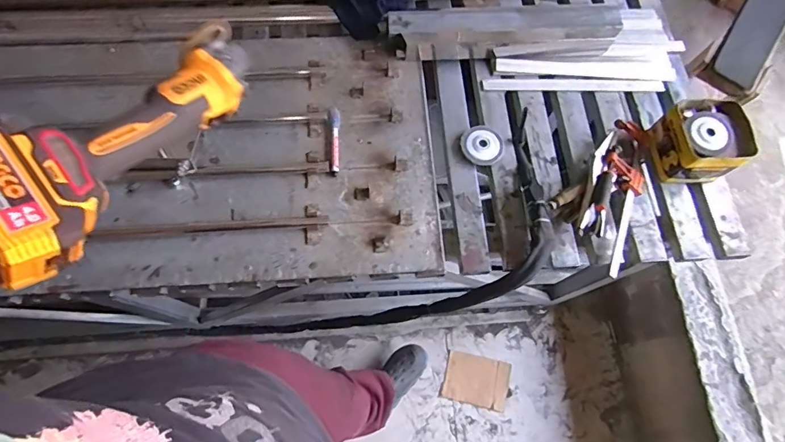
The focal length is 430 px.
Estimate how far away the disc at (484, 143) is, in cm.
79.5
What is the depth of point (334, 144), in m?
0.764
